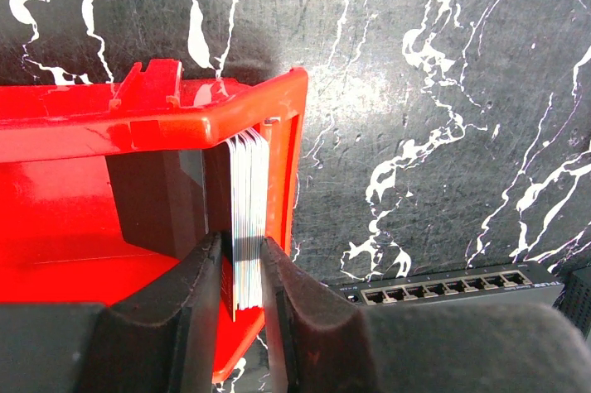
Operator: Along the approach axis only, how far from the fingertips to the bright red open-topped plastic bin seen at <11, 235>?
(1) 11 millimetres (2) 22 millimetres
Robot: 2
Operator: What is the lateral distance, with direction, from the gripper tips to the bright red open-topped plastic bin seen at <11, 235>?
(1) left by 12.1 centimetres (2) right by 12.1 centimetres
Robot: 1
